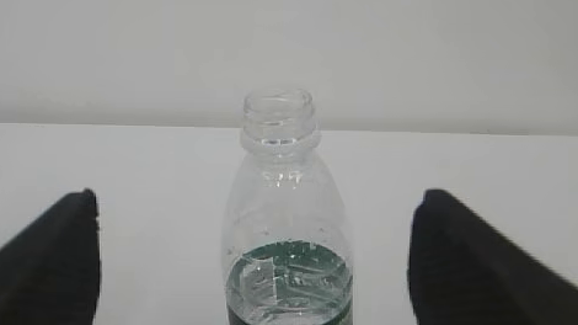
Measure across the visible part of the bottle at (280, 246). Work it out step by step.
Physical size ~ 5.5 cm
Opposite edges: (221, 248), (349, 245)
Size in pixels = sqrt((349 - 221)**2 + (248 - 245)**2) = 128 px
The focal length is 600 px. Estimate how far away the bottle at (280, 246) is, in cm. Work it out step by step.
Depth = focal length * physical size / size in pixels = 600 * 5.5 / 128 = 25.8 cm
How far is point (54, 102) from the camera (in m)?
0.61
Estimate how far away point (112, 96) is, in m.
0.60
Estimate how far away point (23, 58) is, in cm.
59.7
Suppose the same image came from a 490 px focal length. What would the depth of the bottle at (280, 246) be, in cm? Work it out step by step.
Depth = focal length * physical size / size in pixels = 490 * 5.5 / 128 = 21.1 cm
